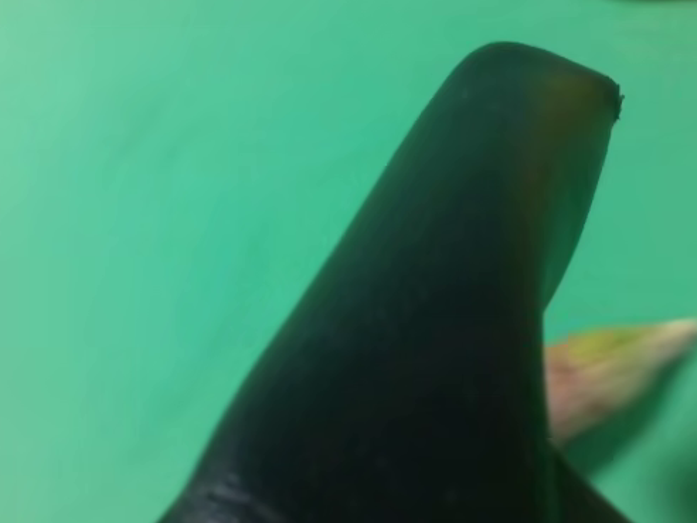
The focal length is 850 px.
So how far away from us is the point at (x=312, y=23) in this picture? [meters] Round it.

0.42

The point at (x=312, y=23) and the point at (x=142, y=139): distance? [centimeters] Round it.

11

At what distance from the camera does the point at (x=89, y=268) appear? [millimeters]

422

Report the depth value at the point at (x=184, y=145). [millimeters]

426

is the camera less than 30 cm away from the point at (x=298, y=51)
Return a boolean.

False

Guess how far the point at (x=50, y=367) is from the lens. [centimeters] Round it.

41

